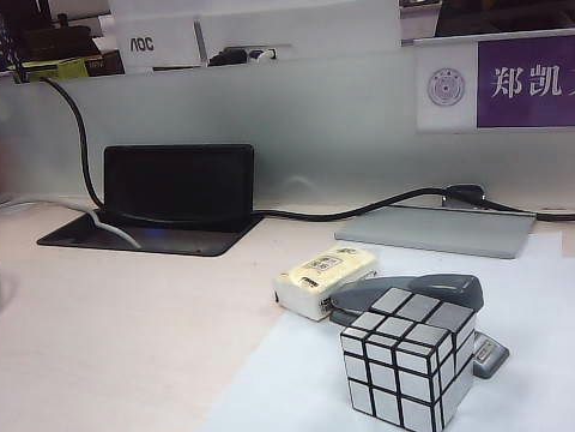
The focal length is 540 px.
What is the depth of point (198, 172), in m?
0.673
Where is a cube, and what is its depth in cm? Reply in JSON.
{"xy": [407, 347], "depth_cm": 29.2}
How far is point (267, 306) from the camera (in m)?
0.469
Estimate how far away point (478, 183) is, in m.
0.587
